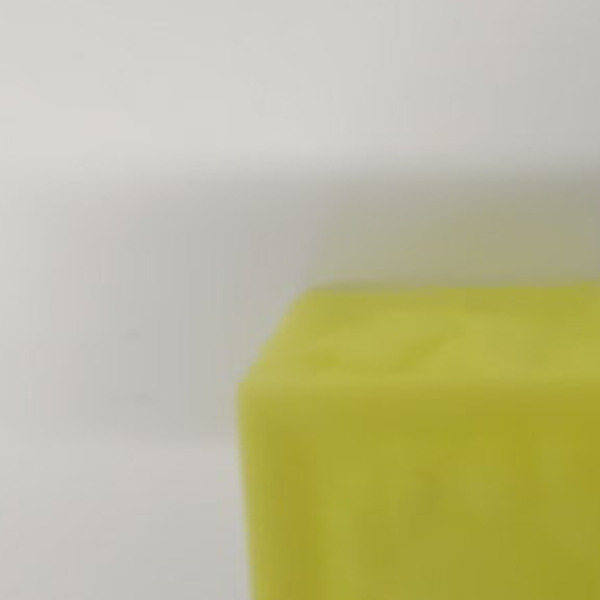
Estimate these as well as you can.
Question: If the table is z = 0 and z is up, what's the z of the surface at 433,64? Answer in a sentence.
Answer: Measured up from the table, the surface at 433,64 is at 0.000 m.

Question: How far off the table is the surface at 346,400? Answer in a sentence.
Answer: The surface at 346,400 is 0.049 m above the table.

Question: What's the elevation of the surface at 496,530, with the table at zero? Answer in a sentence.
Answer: Measured up from the table, the surface at 496,530 is at 0.051 m.

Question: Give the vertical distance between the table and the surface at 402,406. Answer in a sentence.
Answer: The surface at 402,406 is 0.050 m above the table.

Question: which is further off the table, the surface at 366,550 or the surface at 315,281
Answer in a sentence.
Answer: The one that's higher is the surface at 366,550.

